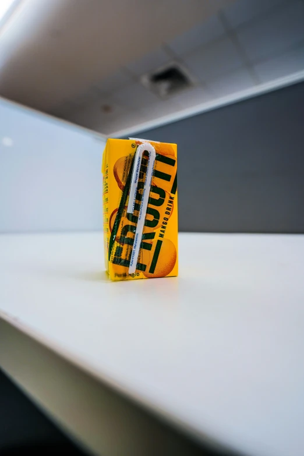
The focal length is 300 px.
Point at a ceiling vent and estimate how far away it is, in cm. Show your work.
Pixel: (168, 80)
Opposite edges: (142, 84), (190, 77)
Size in the image = sqrt((190 - 142)^2 + (84 - 77)^2) = 49 px
Physical size: about 55.3 cm
Depth = focal length * physical size / size in the image = 300 * 55.3 / 49 = 338.6 cm
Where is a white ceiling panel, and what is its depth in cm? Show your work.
Pixel: (214, 60)
Opposite edges: (188, 67), (237, 53)
Size in the image = sqrt((237 - 188)^2 + (67 - 53)^2) = 51 px
Physical size: about 52.9 cm
Depth = focal length * physical size / size in the image = 300 * 52.9 / 51 = 311.2 cm
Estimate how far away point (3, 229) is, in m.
3.464
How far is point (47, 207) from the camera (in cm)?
391.1
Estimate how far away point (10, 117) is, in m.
3.645
